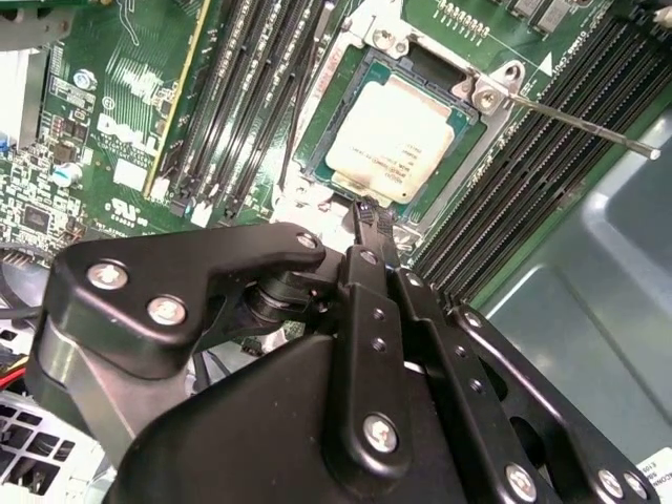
The estimated width of the cpu is 1.7 in.
A straight line from the thin locking lever at [589, 129] to the cpu at [394, 135] would be 2.8 in long.
In the comparison between the thin locking lever and the cpu, the closer to the camera is the thin locking lever.
